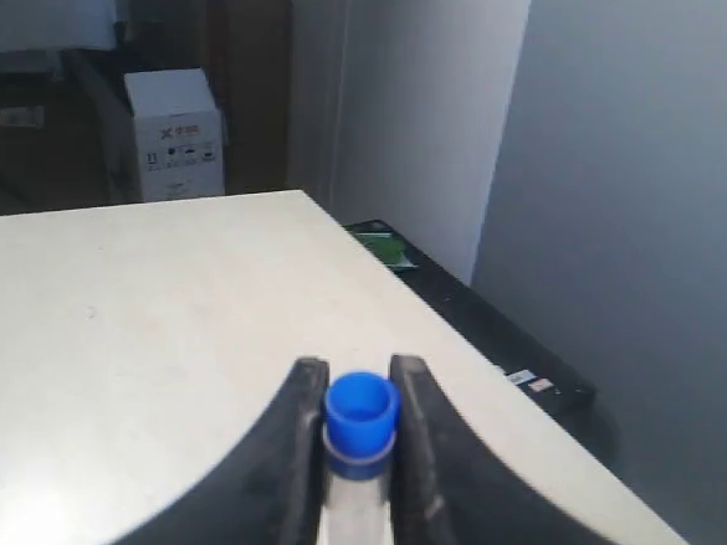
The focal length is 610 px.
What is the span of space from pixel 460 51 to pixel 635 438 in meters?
0.659

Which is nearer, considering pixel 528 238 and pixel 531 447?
pixel 531 447

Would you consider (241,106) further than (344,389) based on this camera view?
Yes

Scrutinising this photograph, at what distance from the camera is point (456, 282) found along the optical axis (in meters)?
1.078

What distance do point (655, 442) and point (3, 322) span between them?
2.468ft

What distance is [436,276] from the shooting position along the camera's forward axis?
1092 millimetres

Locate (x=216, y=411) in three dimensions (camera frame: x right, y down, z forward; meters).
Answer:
(-0.112, 0.106, 0.477)

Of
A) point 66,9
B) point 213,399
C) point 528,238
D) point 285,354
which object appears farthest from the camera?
point 66,9

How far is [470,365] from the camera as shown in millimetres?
570

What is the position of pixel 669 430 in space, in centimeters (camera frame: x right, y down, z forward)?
(37.8, 19.4, 77.9)

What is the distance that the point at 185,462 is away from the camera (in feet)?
1.419

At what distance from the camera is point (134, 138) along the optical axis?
1.394m

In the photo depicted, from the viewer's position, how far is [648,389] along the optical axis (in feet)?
2.616

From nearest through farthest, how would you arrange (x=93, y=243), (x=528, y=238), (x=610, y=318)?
1. (x=93, y=243)
2. (x=610, y=318)
3. (x=528, y=238)

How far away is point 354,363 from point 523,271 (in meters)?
0.504

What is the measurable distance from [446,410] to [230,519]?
0.039m

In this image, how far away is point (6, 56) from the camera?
1532mm

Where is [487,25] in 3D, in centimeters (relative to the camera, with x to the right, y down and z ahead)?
(19.7, -39.2, 95.4)

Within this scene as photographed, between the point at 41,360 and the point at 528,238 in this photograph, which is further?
the point at 528,238

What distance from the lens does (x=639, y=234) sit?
2.517 ft

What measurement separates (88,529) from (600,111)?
720 mm

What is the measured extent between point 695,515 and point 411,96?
2.727 feet

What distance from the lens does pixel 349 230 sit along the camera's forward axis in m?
1.200
